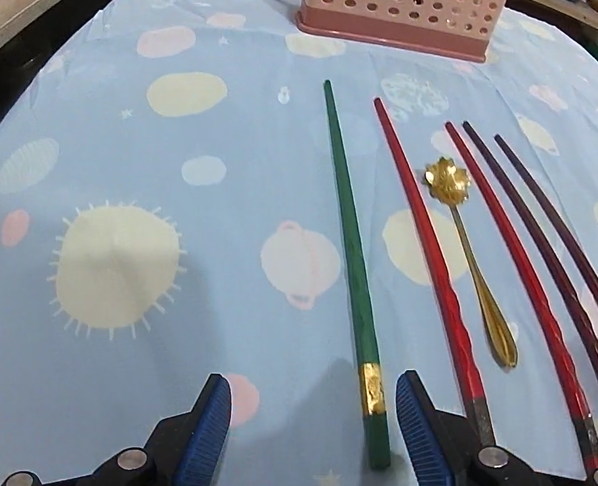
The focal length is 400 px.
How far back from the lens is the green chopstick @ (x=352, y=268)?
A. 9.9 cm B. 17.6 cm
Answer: B. 17.6 cm
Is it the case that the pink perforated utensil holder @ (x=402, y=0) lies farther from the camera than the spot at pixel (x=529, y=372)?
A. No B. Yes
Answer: B. Yes
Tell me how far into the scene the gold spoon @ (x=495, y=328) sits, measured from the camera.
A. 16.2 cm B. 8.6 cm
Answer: A. 16.2 cm
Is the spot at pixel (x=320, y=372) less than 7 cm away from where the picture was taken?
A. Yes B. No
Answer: B. No
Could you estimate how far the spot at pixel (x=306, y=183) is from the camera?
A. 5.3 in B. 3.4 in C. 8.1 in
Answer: C. 8.1 in
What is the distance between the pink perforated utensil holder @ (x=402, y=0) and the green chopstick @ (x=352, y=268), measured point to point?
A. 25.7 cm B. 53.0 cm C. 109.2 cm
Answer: A. 25.7 cm
